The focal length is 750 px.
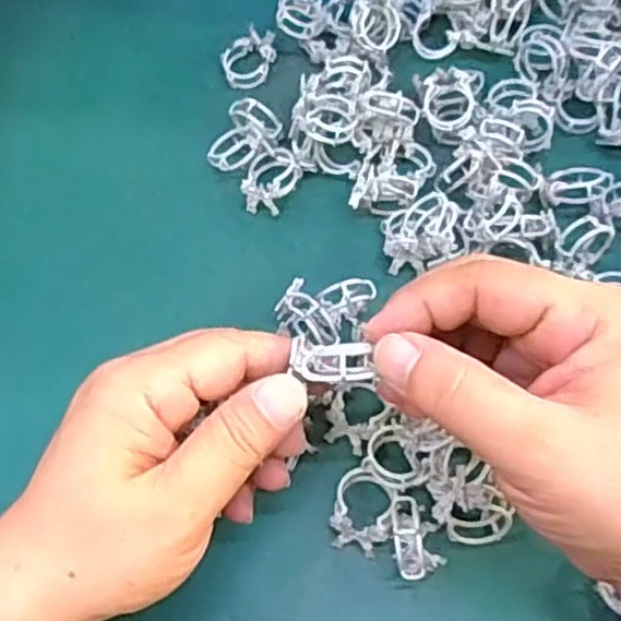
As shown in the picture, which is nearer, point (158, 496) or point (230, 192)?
point (158, 496)

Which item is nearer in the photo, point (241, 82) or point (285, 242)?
point (285, 242)

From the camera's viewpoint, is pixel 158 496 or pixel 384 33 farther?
pixel 384 33

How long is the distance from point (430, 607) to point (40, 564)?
5.80 inches

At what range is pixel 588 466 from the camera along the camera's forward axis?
19.6 cm

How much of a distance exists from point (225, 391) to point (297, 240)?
13.7 centimetres

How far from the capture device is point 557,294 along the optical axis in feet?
0.698

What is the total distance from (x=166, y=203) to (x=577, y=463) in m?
0.241

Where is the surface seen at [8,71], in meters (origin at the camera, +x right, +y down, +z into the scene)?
(-0.170, -0.135, 0.411)

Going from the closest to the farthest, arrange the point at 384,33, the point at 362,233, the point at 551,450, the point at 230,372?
1. the point at 551,450
2. the point at 230,372
3. the point at 362,233
4. the point at 384,33

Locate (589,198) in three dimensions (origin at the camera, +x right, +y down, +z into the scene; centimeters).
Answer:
(12.8, -5.2, 34.7)

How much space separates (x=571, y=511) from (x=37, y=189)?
0.293m

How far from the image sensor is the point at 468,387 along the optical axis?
0.209 metres

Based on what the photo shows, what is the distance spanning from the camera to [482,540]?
0.967 feet

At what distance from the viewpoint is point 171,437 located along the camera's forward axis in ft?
0.754

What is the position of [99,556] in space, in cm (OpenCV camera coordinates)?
(-6.0, 7.0, 21.3)

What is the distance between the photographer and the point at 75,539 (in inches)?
8.35

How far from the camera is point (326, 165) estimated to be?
369mm

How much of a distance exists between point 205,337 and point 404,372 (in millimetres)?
65

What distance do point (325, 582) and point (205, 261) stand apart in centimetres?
15.3

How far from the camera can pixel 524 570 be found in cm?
29.1

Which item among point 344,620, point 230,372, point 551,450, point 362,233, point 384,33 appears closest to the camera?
point 551,450

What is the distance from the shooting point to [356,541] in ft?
0.947
